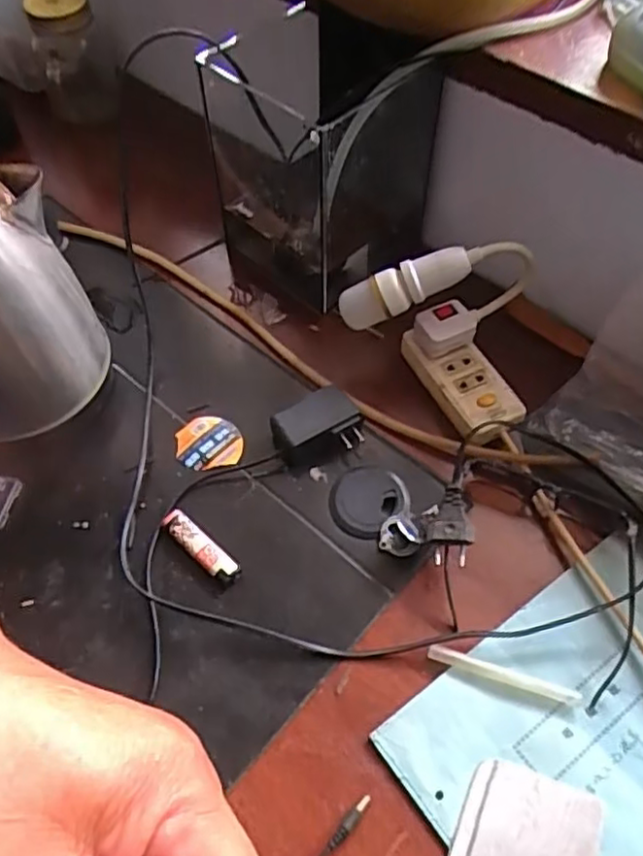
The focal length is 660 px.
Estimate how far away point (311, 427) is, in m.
0.548
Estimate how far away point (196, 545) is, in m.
0.513
